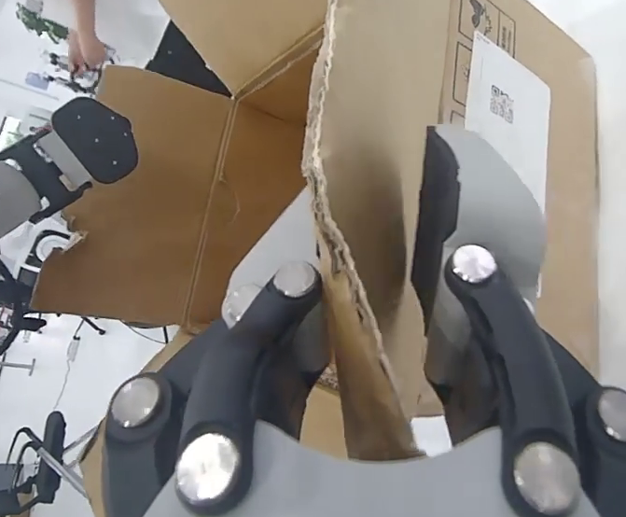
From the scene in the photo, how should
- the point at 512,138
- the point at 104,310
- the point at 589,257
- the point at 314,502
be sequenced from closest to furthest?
the point at 314,502, the point at 512,138, the point at 589,257, the point at 104,310

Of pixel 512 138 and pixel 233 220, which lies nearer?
pixel 512 138

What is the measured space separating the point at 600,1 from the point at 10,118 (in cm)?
636.4

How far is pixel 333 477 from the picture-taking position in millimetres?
64

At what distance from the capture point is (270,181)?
0.48 m

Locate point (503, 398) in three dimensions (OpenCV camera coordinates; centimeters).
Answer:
(2.8, 2.1, 6.7)

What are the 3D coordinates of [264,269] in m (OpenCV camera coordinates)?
(-0.010, 0.002, 0.096)

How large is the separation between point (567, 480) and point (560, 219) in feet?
0.72

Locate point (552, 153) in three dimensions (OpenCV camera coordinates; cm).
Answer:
(13.8, -5.9, 23.9)

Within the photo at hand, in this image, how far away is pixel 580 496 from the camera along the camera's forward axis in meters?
0.06

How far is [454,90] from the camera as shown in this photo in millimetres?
189

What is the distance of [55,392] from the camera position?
4.56 metres

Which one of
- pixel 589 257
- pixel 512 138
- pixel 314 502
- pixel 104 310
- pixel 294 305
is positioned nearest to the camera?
pixel 314 502

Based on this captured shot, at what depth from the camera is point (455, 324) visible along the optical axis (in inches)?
3.19

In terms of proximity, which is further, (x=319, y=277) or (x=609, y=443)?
(x=319, y=277)

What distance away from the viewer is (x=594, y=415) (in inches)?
2.58

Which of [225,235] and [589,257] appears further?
[225,235]

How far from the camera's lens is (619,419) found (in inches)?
2.51

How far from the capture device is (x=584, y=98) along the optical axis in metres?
0.27

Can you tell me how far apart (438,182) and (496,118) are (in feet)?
0.44

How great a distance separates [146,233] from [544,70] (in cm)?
36.4

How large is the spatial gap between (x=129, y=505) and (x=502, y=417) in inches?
2.02

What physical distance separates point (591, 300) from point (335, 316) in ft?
0.80
